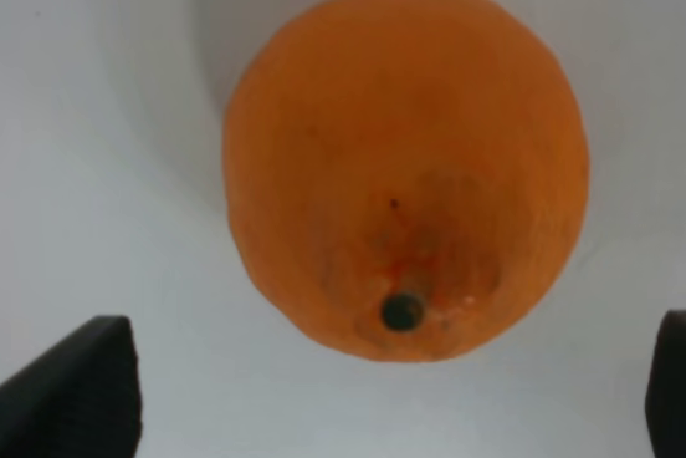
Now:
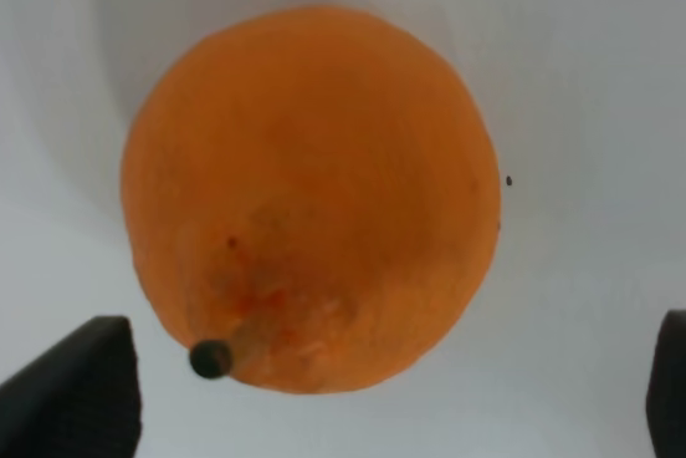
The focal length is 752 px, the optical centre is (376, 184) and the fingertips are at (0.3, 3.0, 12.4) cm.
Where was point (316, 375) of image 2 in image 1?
[447, 341]
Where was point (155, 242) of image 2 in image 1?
[284, 199]
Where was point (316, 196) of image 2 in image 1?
[471, 164]
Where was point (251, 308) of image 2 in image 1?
[403, 269]
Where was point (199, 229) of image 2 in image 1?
[350, 188]
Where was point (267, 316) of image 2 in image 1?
[426, 278]
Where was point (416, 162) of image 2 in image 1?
[546, 141]
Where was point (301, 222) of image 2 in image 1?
[457, 187]
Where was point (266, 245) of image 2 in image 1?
[425, 208]
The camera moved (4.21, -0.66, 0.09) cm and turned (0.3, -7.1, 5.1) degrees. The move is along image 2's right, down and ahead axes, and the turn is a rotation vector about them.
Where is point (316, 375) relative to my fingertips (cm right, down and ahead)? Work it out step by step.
Same point in image 1: (447, 341)
Lens distortion: small
Corrected for the turn = (447, 341) rotated by (-0.3, 7.1, -5.1) degrees = (557, 337)
Parallax in x = 557 - 316 = 241 px
Pixels from centre = 557 - 376 = 181 px
Depth = (focal length * move right - pixels from centre * move ahead) / parallax = (752 * 4.21 - 181 * 0.09) / 241 = (3165.92 - 16.29) / 241 = 3149.63 / 241 = 13.1 cm
Right of the camera = (x - centre x) * depth / focal length = (316 - 376) * 13.1 / 752 = -1.0 cm
Down from the camera = (y - centre y) * depth / focal length = (375 - 184) * 13.1 / 752 = 3.3 cm
Offset = (right, down, depth) - fingertips = (-1.0, 3.3, 13.1) - (0.3, 3.0, 12.4) = (-1.3, 0.3, 0.7) cm
Is that point where the fingertips would close? maybe
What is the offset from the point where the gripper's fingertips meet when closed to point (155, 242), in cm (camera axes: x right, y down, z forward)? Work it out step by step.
Same point in image 1: (284, 199)
Lens distortion: small
Corrected for the turn = (284, 199) rotated by (-0.3, 7.1, -5.1) degrees = (379, 207)
Parallax in x = 379 - 155 = 224 px
Pixels from centre = 379 - 376 = 3 px
Depth = (focal length * move right - pixels from centre * move ahead) / parallax = (752 * 4.21 - 3 * 0.09) / 224 = (3165.92 - 0.27) / 224 = 3165.65 / 224 = 14.1 cm
Right of the camera = (x - centre x) * depth / focal length = (155 - 376) * 14.1 / 752 = -4.1 cm
Down from the camera = (y - centre y) * depth / focal length = (242 - 184) * 14.1 / 752 = 1.1 cm
Offset = (right, down, depth) - fingertips = (-4.1, 1.1, 14.1) - (0.3, 3.0, 12.4) = (-4.4, -1.9, 1.7) cm
Is that point where the fingertips would close? no
